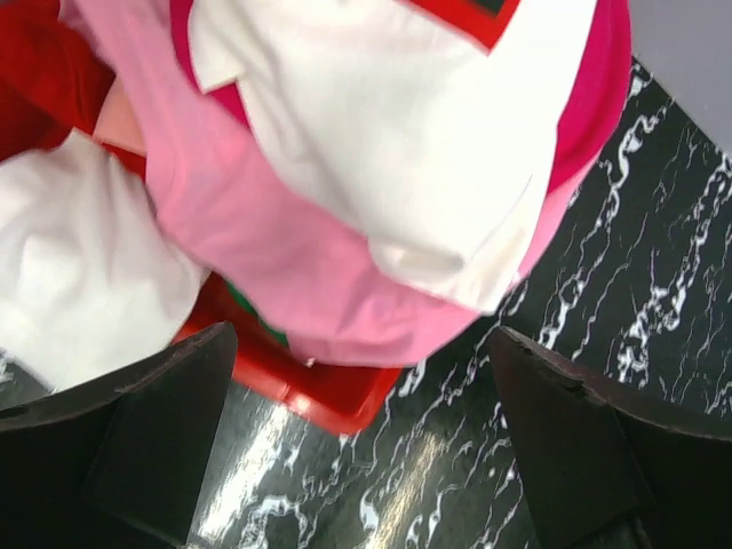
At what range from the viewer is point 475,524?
0.404 metres

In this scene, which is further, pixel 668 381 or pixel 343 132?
pixel 668 381

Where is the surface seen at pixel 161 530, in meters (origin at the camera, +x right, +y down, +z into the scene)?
(-0.046, 0.056, 0.098)

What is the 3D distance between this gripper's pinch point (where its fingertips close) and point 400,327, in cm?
13.2

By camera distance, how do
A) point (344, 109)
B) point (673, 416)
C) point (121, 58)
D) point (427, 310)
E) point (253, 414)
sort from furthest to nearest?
point (253, 414), point (427, 310), point (121, 58), point (344, 109), point (673, 416)

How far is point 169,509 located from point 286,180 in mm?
175

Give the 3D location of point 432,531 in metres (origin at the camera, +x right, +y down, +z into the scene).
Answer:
(0.057, 0.223, 0.390)

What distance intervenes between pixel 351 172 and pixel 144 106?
121 millimetres

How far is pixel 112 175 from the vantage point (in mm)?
252

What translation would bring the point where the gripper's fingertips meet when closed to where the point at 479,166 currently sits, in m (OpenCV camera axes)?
(0.051, -0.069, 0.046)

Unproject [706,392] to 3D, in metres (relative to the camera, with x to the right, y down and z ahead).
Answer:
(0.384, 0.129, 0.500)

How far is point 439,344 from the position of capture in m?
0.284

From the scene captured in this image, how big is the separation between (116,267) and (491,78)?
0.202 m

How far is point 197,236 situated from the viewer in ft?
0.831

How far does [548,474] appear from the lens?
103 millimetres

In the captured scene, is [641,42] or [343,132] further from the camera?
[641,42]

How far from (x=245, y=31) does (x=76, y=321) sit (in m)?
0.161

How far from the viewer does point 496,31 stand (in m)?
0.169

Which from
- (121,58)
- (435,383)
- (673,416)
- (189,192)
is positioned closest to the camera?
(673,416)

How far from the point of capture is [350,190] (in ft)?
0.657

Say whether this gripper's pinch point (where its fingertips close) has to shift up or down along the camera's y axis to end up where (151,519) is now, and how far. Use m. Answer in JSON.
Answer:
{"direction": "down", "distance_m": 0.032}

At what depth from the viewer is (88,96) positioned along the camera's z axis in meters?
0.240

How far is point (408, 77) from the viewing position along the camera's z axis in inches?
6.94

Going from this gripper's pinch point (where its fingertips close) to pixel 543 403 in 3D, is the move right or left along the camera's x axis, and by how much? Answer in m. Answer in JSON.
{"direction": "right", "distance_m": 0.044}

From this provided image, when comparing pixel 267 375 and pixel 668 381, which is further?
pixel 668 381

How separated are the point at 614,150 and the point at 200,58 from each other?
0.417 meters

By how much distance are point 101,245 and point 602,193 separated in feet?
1.453
